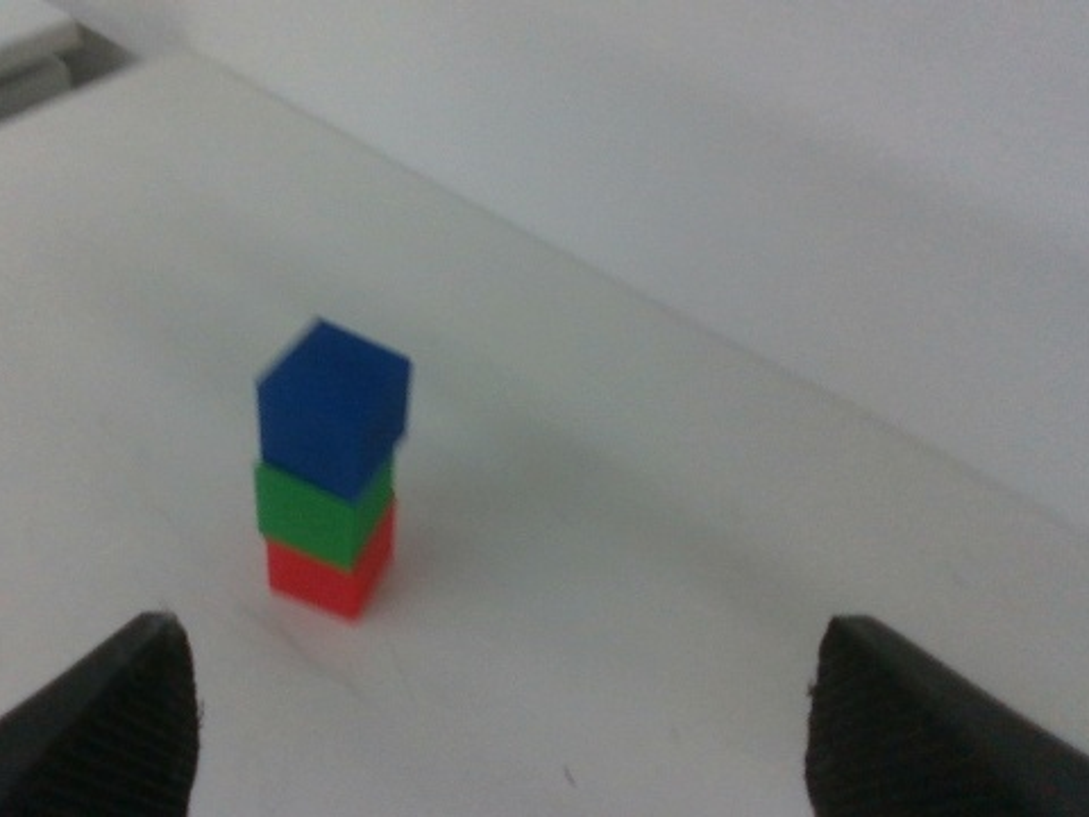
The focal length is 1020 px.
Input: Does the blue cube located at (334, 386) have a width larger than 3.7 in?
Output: No
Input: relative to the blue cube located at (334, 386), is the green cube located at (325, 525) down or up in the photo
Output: Down
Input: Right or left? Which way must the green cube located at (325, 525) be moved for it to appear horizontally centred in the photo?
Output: Right
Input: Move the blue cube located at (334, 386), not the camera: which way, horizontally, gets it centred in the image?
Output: Right
